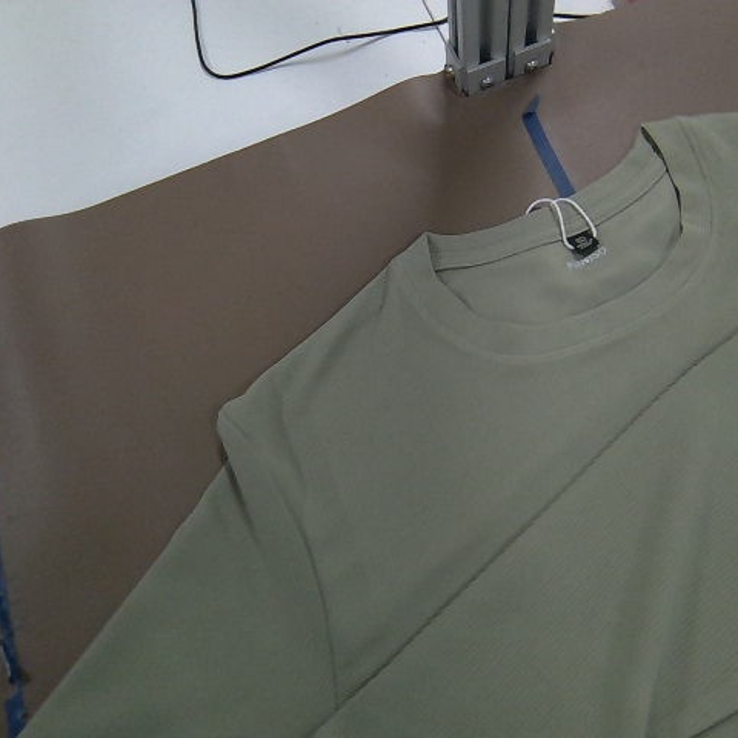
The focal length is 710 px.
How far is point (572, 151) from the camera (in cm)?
46.3
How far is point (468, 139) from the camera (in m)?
0.47
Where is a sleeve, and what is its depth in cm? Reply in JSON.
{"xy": [214, 649], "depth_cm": 37.8}
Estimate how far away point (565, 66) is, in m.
0.49
